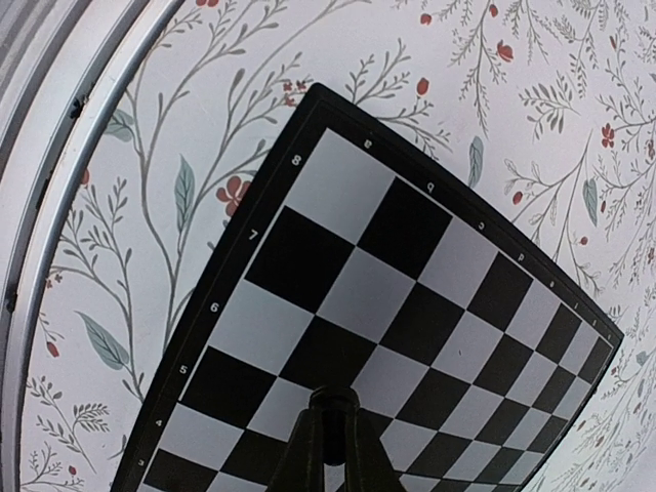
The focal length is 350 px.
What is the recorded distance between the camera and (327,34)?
0.437 ft

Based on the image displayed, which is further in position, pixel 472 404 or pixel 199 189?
pixel 472 404

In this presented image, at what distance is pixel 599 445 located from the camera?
251 mm

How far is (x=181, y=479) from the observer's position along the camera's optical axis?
13.7cm

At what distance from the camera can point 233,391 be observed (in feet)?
0.441

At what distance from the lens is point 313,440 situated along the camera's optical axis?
0.243 feet

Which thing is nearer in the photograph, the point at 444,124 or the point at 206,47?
the point at 206,47

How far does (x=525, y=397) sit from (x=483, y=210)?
0.122 m

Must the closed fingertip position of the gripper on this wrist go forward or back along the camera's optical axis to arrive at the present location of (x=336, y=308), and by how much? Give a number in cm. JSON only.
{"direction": "forward", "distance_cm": 4.4}

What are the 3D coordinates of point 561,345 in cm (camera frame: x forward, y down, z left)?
(17.4, 6.2, -14.0)

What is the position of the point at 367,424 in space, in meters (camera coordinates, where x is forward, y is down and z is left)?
(0.081, 0.046, -0.010)

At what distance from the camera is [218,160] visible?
13.4 cm

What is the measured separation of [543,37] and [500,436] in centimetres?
24.4

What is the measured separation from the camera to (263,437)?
14.1cm

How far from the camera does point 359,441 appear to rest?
0.073 meters

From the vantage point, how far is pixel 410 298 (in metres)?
0.144

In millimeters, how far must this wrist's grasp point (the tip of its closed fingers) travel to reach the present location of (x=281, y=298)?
54

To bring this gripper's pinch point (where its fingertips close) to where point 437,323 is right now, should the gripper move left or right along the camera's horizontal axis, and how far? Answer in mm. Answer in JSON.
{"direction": "right", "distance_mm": 47}

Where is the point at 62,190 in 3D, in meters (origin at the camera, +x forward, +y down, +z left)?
(0.119, -0.023, 0.116)

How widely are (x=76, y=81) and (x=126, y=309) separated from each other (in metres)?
0.103

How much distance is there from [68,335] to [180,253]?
7.4 centimetres

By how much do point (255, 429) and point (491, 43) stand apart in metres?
0.223

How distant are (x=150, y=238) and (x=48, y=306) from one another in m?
0.066

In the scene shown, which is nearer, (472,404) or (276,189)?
(276,189)

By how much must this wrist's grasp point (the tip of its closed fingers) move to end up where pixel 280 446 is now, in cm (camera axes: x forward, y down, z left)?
(5.0, 4.3, 2.5)
